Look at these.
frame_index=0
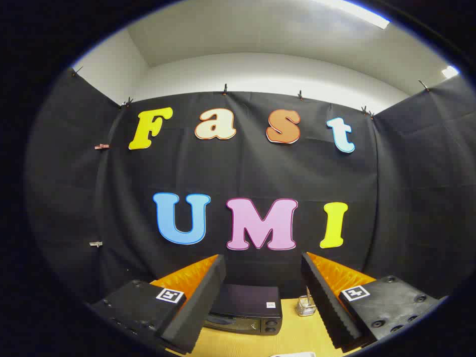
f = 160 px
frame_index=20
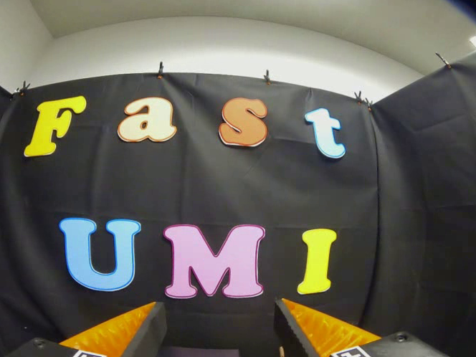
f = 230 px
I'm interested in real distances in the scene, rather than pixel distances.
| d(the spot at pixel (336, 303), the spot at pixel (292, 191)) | 591mm |
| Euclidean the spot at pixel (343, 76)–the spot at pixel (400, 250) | 1257mm |
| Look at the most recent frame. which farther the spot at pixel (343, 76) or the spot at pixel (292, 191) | The spot at pixel (343, 76) |
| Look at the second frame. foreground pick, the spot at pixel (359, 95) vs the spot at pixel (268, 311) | The spot at pixel (268, 311) |
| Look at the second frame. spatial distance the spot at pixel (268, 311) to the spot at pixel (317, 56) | 1704mm |
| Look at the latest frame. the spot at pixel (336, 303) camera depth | 778mm |
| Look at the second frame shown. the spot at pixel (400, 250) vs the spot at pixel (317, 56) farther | The spot at pixel (317, 56) |
